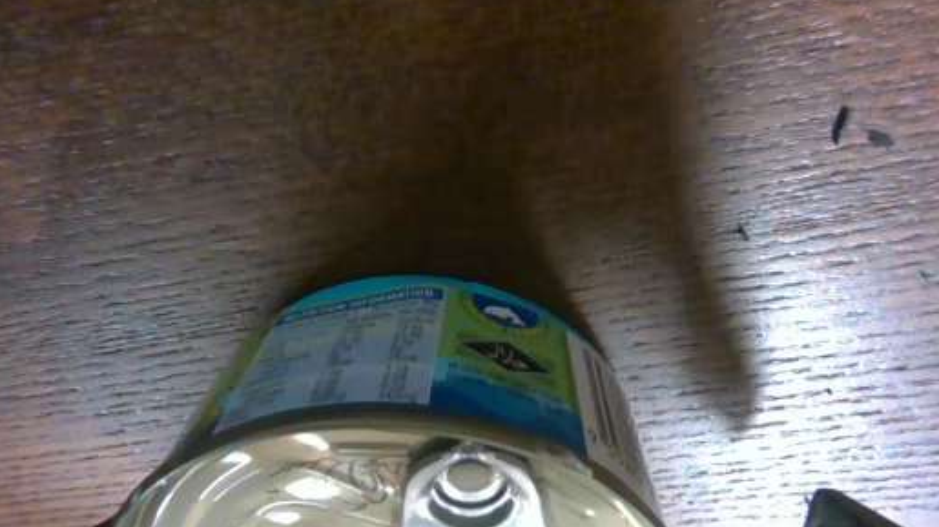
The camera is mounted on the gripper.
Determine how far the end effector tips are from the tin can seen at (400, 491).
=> Approximately 3.0 centimeters.
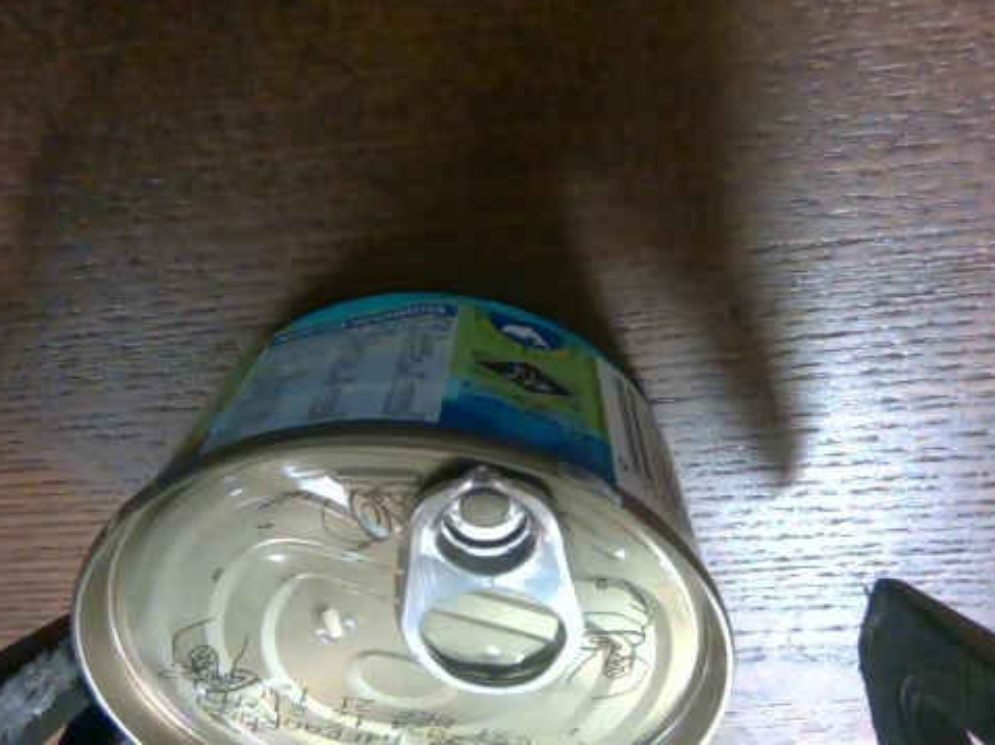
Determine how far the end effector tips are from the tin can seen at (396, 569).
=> Approximately 2.9 centimeters.
